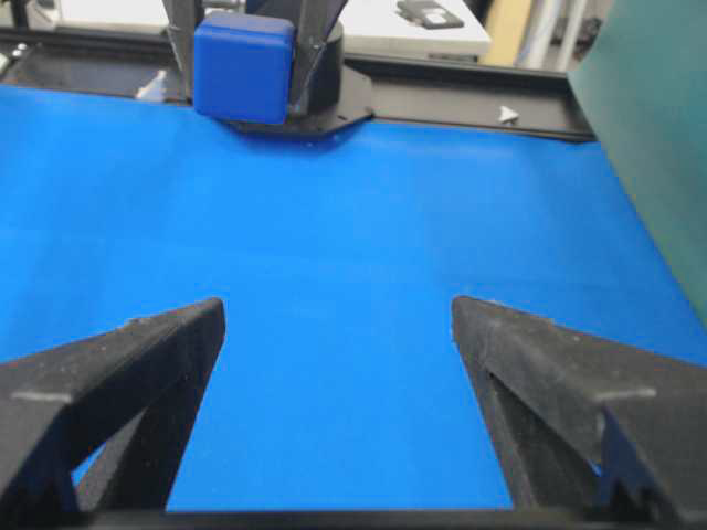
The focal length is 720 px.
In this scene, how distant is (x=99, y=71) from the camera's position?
0.81m

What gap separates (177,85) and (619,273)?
0.50 metres

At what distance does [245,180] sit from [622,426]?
60.9 centimetres

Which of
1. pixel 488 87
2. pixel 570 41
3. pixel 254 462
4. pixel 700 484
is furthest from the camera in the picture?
pixel 570 41

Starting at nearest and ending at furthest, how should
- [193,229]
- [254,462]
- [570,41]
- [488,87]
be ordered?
[254,462] → [193,229] → [488,87] → [570,41]

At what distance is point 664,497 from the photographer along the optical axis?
77 millimetres

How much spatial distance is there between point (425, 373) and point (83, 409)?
0.43 meters

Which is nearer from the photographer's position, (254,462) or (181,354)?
(181,354)

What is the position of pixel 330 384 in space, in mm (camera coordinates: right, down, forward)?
(-12, 76, 493)

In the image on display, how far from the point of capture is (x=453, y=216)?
659 millimetres

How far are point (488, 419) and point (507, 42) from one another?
229.5 cm

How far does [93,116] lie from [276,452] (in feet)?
1.43

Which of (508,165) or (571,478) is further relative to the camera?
(508,165)

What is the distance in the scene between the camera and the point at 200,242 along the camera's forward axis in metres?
0.59

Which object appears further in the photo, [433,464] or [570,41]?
[570,41]

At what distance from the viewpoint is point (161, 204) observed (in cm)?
62.3

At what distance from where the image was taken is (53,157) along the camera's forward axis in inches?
25.79

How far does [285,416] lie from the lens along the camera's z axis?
0.47 metres

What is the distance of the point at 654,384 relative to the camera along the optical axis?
0.09 m

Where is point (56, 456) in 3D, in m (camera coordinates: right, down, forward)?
(-0.034, 0.021, 0.084)

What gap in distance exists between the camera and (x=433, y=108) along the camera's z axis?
81.8 cm

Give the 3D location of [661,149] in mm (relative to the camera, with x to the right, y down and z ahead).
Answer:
(294, -117, 674)

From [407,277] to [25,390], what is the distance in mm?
507
